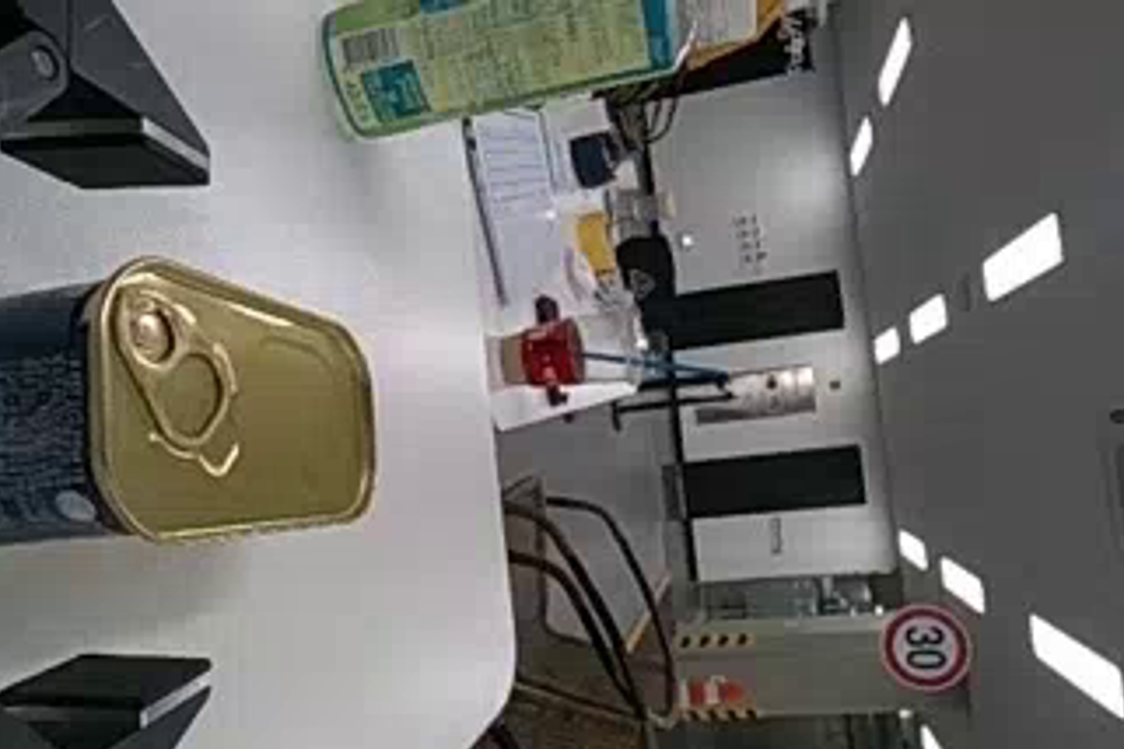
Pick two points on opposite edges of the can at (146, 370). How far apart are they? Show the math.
Real size ≈ 5.3 cm
Endpoints: (144, 260), (150, 537)
Size in pixels = √((150 - 144)² + (537 - 260)²) = 277 px
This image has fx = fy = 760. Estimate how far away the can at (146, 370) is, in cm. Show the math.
Depth = focal length · real size / size in pixels = 760 · 5.3 / 277 = 14.5 cm
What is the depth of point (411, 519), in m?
0.372
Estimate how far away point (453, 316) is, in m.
0.451
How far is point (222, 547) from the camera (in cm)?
23.6
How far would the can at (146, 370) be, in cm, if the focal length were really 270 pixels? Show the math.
Depth = focal length · real size / size in pixels = 270 · 5.3 / 277 = 5.2 cm
